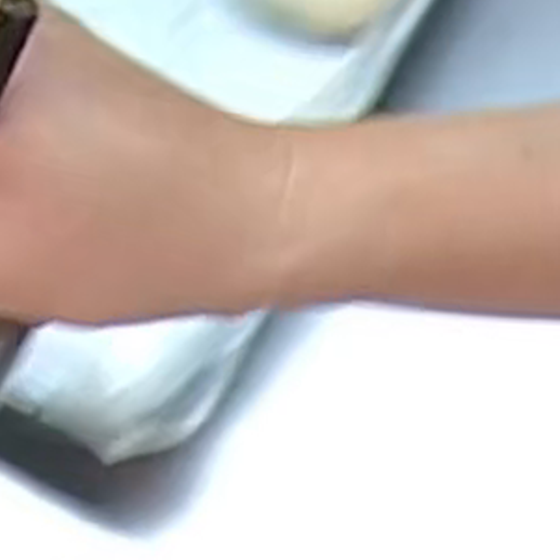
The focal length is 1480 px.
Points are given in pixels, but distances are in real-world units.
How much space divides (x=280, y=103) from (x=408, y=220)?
12.79 inches

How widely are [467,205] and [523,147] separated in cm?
1.8

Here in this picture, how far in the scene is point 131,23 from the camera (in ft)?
2.196

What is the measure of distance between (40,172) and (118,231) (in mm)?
21

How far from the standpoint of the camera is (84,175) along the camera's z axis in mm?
312

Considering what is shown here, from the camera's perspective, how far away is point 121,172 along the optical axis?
0.315 m

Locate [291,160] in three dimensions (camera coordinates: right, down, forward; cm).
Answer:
(0.2, -2.7, 33.0)

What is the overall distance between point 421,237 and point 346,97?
29.3cm

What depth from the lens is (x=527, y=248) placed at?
0.339 metres

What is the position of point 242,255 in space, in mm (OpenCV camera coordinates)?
(-8, -5, 324)

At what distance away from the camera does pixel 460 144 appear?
1.089 ft

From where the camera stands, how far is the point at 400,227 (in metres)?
0.329

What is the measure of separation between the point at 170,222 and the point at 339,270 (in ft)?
0.136

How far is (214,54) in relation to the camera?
653 millimetres

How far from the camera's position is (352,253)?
13.04 inches

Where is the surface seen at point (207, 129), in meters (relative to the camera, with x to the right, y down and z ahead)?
(-0.016, -0.034, 0.331)

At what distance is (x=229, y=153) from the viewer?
0.328 meters
